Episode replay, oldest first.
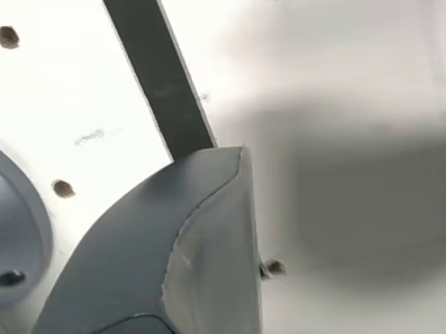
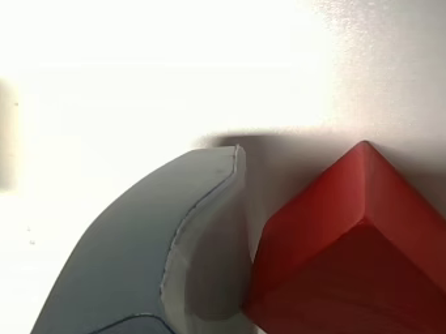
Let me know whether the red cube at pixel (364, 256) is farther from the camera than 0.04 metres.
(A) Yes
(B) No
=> (A)
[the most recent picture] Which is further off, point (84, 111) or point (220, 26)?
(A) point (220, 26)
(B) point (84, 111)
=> (B)
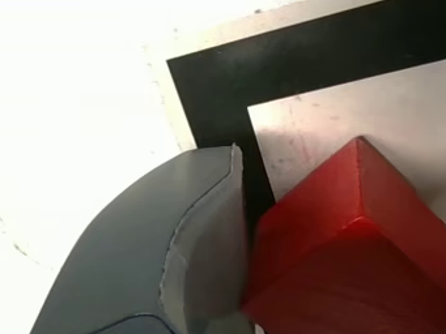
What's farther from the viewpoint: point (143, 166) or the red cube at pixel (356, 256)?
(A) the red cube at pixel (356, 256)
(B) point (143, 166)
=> (B)
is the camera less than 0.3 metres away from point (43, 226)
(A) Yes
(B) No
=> (A)
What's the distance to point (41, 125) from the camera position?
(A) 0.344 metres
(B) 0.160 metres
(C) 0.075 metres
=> (B)
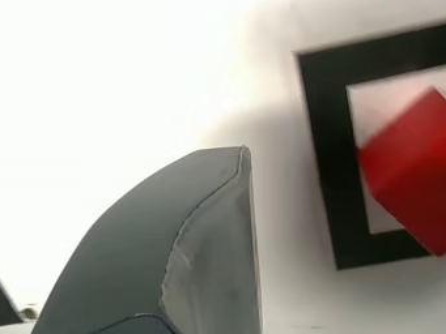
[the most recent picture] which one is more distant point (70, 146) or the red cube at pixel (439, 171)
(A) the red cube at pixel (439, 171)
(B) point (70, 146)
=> (B)
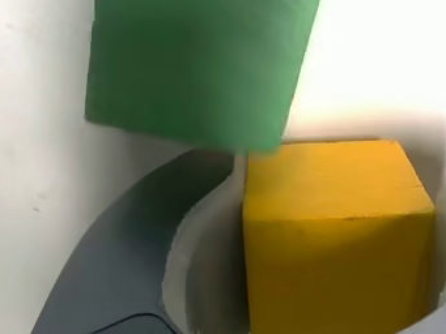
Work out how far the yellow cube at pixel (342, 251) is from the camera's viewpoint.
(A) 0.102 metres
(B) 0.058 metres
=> (A)
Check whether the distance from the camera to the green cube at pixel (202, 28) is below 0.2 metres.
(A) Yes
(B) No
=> (A)
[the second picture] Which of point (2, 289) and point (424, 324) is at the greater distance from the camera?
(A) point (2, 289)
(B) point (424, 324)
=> (A)
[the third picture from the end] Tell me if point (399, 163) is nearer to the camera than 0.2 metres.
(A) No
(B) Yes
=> (B)
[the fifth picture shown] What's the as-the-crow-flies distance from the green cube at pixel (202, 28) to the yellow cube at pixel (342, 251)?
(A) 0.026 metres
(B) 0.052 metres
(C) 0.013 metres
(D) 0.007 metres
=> (B)
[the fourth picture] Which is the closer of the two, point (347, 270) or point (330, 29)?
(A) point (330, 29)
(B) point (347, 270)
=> (A)
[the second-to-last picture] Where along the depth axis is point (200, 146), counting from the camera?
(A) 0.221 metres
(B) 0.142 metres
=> (A)
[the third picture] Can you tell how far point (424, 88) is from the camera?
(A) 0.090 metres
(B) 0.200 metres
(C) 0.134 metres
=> (C)
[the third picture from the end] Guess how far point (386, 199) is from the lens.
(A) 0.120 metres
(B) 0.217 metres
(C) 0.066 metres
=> (A)
